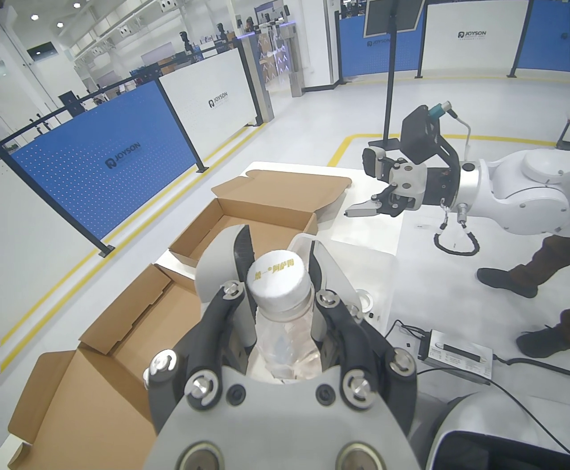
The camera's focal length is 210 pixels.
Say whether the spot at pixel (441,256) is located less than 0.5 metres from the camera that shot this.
nope
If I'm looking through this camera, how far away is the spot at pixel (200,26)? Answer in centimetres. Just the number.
353
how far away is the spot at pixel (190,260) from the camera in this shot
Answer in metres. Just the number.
0.52
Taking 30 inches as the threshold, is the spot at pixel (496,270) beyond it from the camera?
yep
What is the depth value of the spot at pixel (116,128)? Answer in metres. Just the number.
1.90
